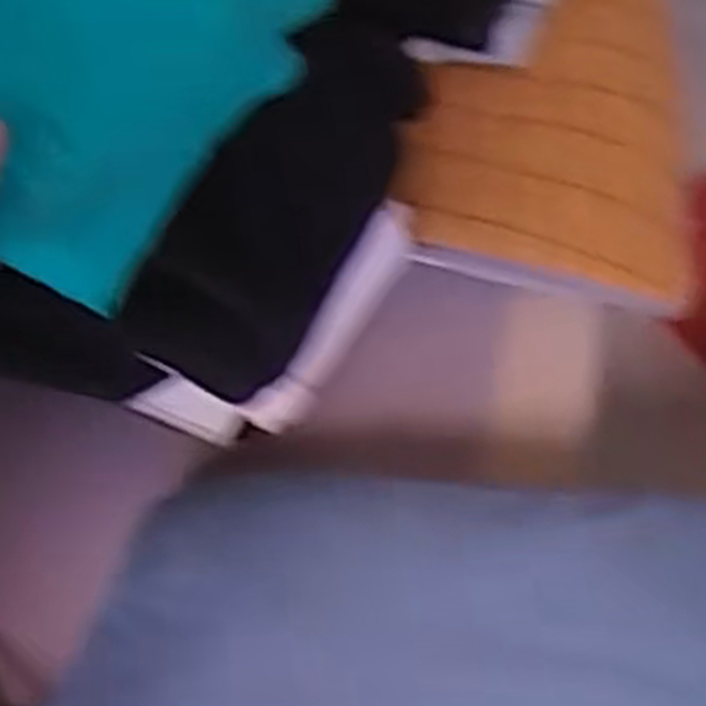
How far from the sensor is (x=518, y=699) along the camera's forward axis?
446 millimetres

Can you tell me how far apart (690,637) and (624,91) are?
1.798ft

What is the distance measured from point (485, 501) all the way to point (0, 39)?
314mm

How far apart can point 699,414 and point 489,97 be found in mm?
599

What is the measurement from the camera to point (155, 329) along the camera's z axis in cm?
55.3

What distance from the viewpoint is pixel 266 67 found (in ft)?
2.005

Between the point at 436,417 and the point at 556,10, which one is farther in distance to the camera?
the point at 556,10

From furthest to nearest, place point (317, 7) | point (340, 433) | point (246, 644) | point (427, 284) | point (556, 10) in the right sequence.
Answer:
point (556, 10)
point (427, 284)
point (340, 433)
point (317, 7)
point (246, 644)

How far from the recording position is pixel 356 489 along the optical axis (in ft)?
1.734

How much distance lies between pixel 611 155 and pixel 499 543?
45.7cm

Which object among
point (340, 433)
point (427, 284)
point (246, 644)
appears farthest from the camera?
point (427, 284)

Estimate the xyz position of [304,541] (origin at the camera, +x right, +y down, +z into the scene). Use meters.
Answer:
(-0.021, 0.082, 0.504)

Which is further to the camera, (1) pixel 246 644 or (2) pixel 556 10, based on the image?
(2) pixel 556 10

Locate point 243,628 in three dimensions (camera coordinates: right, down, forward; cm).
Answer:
(-4.5, 11.2, 47.1)

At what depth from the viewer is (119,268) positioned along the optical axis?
0.546 m

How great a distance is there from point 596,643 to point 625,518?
6.3 centimetres

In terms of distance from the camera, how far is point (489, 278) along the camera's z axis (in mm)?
795

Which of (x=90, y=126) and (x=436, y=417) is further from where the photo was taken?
(x=436, y=417)

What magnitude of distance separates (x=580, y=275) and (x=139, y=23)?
371mm

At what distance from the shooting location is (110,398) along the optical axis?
685 mm

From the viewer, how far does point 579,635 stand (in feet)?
1.527

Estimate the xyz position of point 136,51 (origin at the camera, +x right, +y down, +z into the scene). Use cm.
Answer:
(-10.9, -15.2, 57.3)

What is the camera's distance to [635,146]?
879 mm
